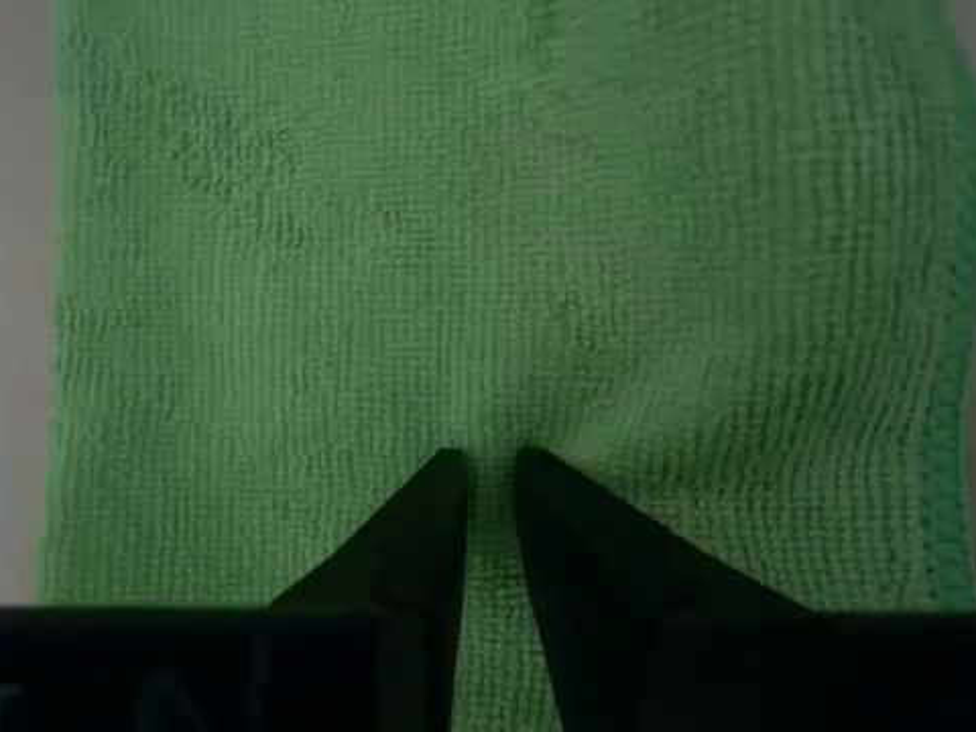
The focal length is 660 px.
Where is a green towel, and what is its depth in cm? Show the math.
Position in the image: (582, 226)
Edge pixels: (55, 364), (966, 364)
Apparent span = 966 − 55 = 911 px
Actual span ≈ 14.7 cm
Distance from the camera = focal length × actual span ÷ apparent span = 660 × 14.7 ÷ 911 = 10.6 cm
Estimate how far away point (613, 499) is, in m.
0.084
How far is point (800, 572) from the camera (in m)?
0.095
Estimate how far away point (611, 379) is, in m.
0.102
